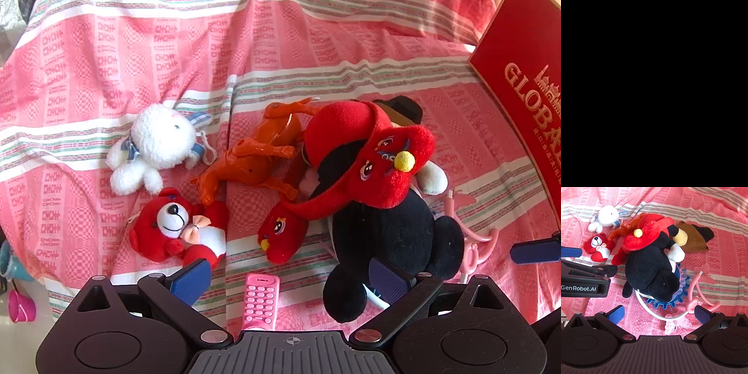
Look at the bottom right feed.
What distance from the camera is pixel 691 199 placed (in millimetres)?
330

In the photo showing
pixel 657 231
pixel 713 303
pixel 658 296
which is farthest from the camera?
pixel 713 303

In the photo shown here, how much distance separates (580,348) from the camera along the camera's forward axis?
39 mm

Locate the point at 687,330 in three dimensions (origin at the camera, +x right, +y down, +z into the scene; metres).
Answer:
(0.076, 0.118, 0.222)

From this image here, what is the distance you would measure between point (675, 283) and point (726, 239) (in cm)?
26.6

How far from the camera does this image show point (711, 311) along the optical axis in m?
0.229

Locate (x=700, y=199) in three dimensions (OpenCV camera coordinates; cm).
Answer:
(19.6, -36.1, 34.3)

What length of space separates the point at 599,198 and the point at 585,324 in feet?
1.648

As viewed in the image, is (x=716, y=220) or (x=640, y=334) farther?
(x=716, y=220)

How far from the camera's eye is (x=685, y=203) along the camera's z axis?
33.7 cm

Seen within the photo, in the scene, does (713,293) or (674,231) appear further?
(713,293)

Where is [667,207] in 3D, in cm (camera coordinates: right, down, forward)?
(4.5, -27.1, 33.4)

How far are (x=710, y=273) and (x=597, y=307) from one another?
0.322m

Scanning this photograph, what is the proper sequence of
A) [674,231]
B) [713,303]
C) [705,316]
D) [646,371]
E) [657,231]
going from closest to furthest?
[646,371]
[705,316]
[657,231]
[674,231]
[713,303]

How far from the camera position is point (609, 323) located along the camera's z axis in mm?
71

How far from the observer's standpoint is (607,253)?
295 mm

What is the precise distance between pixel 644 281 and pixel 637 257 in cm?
4.2

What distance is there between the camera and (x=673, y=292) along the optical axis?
0.178m

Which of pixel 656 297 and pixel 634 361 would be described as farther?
pixel 656 297

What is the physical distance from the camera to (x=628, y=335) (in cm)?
5.8

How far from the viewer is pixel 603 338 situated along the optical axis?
0.051 metres

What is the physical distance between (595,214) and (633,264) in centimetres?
37.6

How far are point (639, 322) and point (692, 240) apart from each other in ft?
0.815
